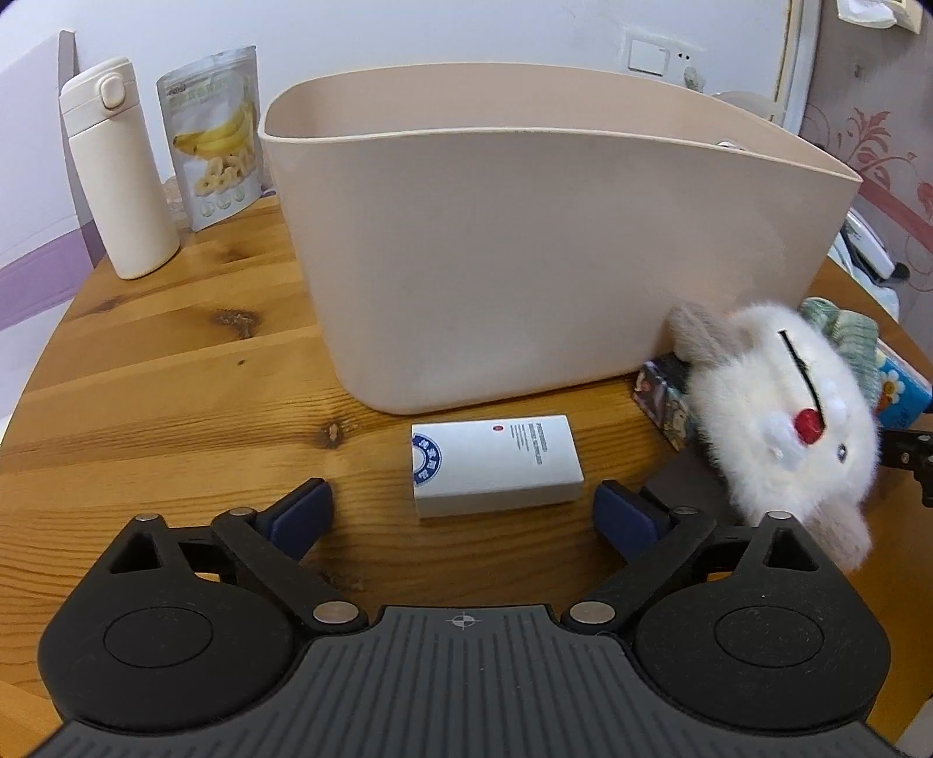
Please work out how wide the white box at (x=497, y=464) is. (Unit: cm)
3.4 cm
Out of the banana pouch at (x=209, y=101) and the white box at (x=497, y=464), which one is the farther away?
the banana pouch
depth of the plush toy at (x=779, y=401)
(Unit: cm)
11.0 cm
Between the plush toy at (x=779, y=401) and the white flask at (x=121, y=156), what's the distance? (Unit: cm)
39.4 cm
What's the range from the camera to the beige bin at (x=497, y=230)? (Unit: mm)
113 mm
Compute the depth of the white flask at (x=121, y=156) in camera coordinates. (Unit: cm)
20.6 cm
